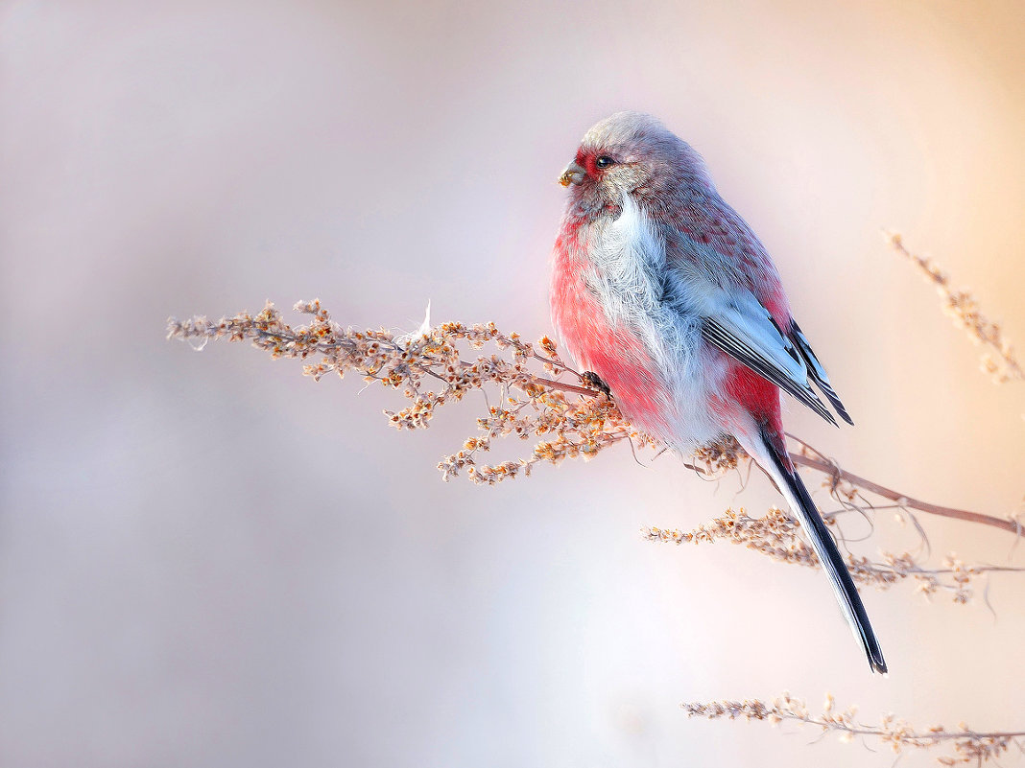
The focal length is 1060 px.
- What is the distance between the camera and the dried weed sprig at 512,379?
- 9.4 in, roughly.
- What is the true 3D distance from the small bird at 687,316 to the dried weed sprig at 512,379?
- My estimate is 1.9 in.
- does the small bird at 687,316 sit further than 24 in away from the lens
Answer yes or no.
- No
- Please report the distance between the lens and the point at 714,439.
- It's 10.2 in away.
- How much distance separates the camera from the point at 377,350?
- Close to 8.8 in.
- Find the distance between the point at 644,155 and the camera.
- About 11.0 in.
